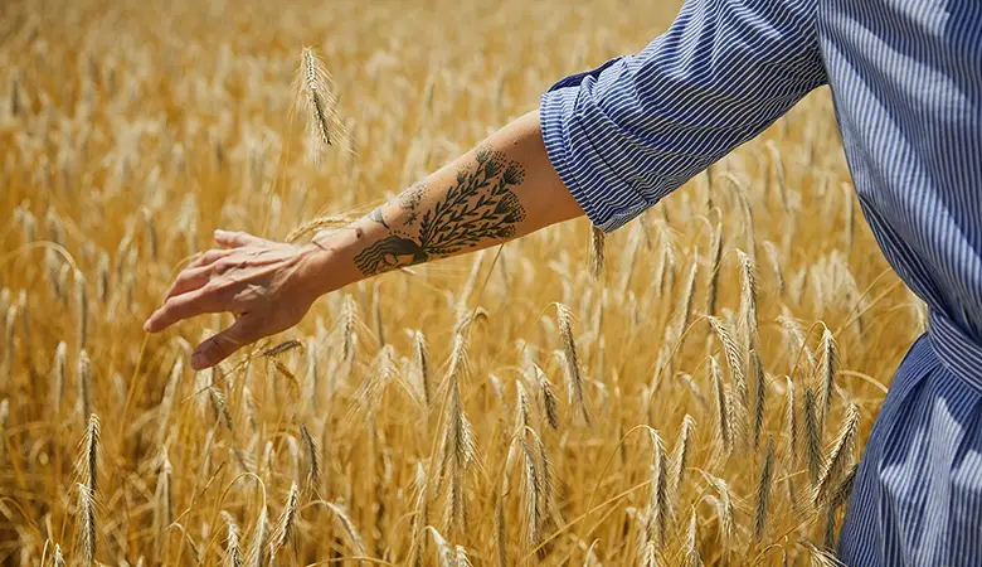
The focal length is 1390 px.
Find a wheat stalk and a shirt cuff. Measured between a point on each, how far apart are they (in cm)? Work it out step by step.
Wheat stalk: at (572, 362), depth: about 134.9 cm
Shirt cuff: at (586, 159), depth: about 117.3 cm
Offset in the image plane: about 18.1 cm
Depth offset = 134.9 - 117.3 = 17.6 cm
Distance = sqrt(offset in the image plane^2 + depth offset^2) = sqrt(18.1^2 + 17.6^2) = 25.2 cm
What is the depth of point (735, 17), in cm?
110.2
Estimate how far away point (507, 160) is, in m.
1.234
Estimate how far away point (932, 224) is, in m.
0.986
